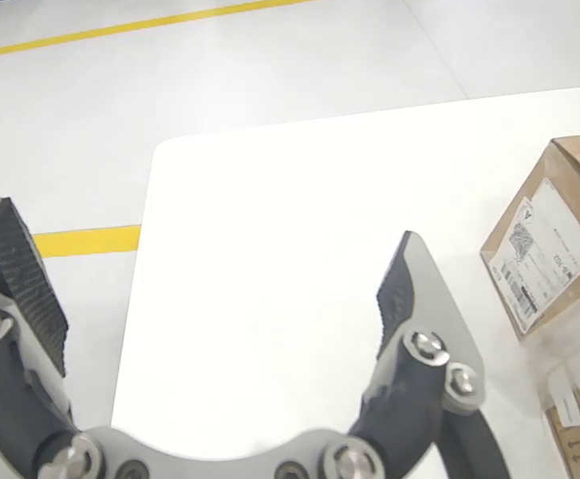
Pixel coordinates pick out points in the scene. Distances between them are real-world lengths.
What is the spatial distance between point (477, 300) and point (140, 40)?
211.0cm

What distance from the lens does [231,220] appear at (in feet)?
1.567

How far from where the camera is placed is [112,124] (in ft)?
4.982

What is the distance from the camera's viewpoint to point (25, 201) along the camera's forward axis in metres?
1.285

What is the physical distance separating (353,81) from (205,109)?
630mm

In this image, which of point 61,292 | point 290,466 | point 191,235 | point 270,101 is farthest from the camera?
point 270,101

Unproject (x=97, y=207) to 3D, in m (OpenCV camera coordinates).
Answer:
(-0.682, -0.113, 1.268)

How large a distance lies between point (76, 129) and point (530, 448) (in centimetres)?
174.1

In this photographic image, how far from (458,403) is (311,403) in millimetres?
298

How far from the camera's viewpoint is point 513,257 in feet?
1.262

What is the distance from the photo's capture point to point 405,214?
1.555 ft

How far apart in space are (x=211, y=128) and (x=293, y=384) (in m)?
1.287

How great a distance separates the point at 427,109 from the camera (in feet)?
1.885

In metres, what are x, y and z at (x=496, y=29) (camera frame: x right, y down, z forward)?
(0.925, -0.938, 1.776)

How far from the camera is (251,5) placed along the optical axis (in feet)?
6.644

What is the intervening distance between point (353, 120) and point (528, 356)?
35.7cm

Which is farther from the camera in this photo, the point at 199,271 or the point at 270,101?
the point at 270,101

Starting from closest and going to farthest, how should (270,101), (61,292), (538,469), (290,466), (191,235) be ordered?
(290,466) → (538,469) → (191,235) → (61,292) → (270,101)

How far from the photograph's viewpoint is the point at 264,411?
1.179ft

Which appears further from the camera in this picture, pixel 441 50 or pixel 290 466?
pixel 441 50

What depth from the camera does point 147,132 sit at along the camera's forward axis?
58.36 inches

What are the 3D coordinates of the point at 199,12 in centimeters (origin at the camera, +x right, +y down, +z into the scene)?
(-49.9, -129.2, 202.7)
